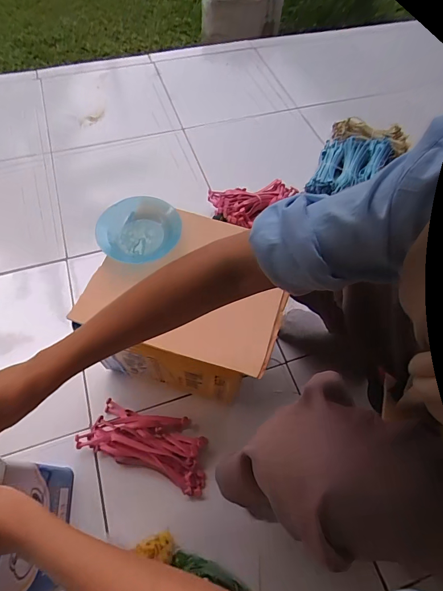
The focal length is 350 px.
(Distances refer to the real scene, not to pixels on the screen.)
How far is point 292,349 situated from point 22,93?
1.14 metres

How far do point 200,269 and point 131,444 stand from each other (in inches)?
15.69

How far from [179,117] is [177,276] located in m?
1.23

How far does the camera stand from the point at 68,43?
161.0cm

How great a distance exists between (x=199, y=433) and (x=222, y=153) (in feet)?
3.01

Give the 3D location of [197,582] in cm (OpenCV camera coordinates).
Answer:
(-1.7, 21.1, 25.4)

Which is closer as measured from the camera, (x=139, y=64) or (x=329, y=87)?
(x=139, y=64)

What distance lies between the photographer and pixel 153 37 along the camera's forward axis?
1.75 metres

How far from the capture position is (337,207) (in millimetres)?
257

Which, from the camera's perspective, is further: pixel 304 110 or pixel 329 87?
pixel 329 87

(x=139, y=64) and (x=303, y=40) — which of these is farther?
(x=303, y=40)

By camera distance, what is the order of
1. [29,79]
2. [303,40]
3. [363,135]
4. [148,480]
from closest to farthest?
[148,480] → [363,135] → [29,79] → [303,40]

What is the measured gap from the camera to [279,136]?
1.21 m

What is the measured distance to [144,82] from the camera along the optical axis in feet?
3.88

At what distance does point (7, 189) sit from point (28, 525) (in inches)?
43.16

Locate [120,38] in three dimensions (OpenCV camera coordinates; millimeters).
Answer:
(-498, -1273, 1717)

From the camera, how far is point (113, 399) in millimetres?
661

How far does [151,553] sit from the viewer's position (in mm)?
494

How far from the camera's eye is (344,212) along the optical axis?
0.25 meters

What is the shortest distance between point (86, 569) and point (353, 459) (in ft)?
0.72

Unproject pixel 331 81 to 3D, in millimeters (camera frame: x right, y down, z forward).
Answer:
(455, -890, 1440)

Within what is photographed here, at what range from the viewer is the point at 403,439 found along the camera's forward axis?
1.017ft

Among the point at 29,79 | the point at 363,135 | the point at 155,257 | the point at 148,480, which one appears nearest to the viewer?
the point at 155,257
